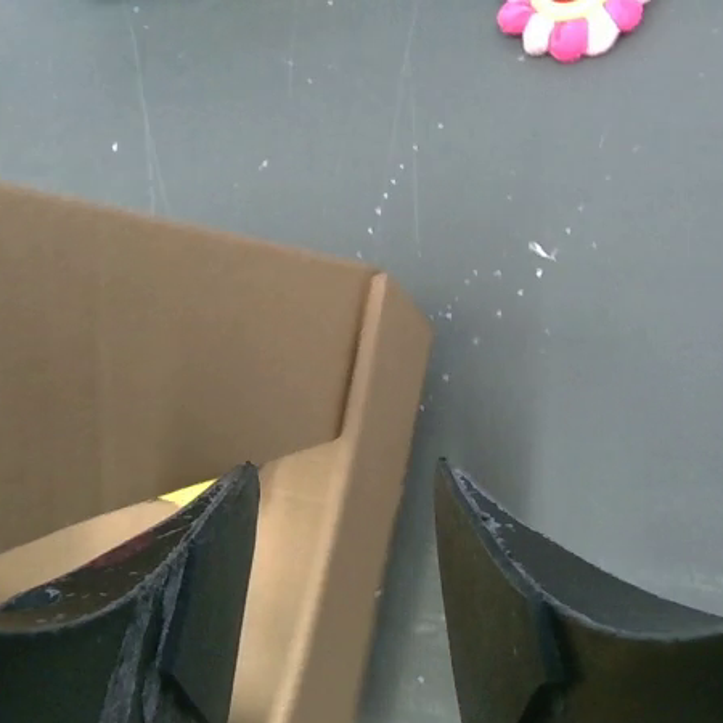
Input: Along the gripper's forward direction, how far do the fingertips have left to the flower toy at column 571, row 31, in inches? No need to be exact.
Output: 9 inches
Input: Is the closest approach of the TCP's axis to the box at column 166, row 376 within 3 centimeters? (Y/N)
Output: N
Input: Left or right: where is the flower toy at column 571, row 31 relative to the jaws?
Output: Right
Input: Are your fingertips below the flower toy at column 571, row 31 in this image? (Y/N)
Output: Y
